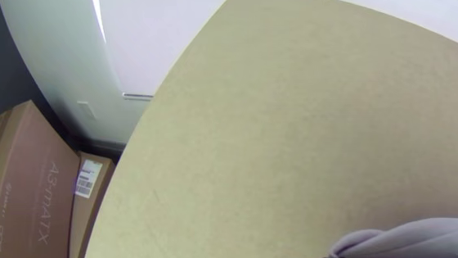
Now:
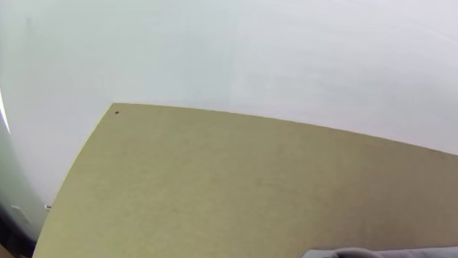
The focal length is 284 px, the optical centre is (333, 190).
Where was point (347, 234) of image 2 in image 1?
[457, 103]
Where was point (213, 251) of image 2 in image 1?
[359, 88]
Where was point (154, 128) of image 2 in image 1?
[290, 3]
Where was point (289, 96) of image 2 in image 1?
[408, 1]
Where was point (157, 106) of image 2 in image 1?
out of view
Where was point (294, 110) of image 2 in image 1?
[409, 14]
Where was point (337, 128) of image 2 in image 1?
[440, 35]
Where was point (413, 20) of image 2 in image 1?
out of view
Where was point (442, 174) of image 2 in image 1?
out of view
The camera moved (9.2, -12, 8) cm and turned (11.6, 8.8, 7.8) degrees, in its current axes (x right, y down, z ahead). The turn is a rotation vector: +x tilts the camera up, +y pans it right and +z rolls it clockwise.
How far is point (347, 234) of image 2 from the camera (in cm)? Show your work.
Match in image 1: (457, 103)
Lens distortion: too large to triangulate
Depth: about 33.8 cm
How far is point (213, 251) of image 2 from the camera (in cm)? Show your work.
Match in image 1: (359, 88)
Lens distortion: too large to triangulate
Depth: about 27.4 cm
